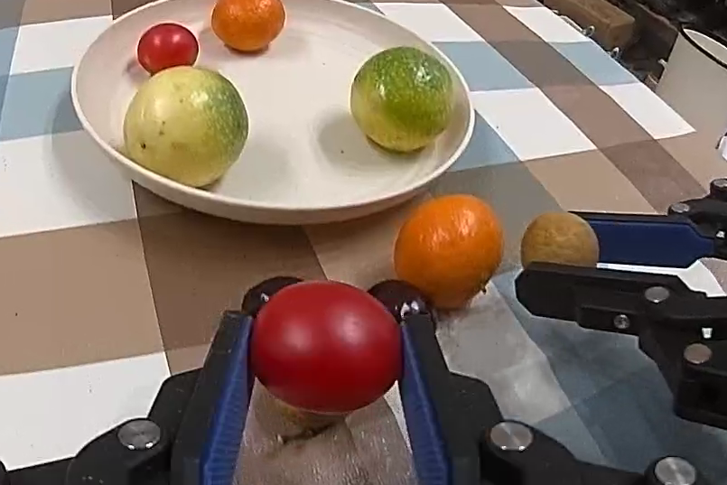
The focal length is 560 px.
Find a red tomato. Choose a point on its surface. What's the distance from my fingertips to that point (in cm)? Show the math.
Where the fingertips would meet: pixel (324, 332), depth ≈ 13.1 cm
Red tomato: pixel (322, 342), depth ≈ 11.0 cm
Ahead = object depth - fingertip depth = 11.0 - 13.1 = -2.1 cm
Right of the fingertips ≈ 0.0 cm
Down from the fingertips ≈ -0.3 cm
Distance = √(ahead² + right² + down²) = √((-2.1)² + 0.0² + (-0.3)²) = 2.1 cm
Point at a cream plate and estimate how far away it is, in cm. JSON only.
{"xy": [307, 163], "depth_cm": 28.0}
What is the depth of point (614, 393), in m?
0.20
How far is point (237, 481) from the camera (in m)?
0.16
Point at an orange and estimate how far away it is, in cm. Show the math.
Pixel: (453, 240)
Edges: (419, 288), (483, 203)
Size in the image = √((483 - 419)² + (288 - 203)²) = 106 px
Real size ≈ 4.1 cm
Depth = focal length × real size / size in the image = 560 × 4.1 / 106 = 21.7 cm
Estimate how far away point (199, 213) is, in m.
0.24
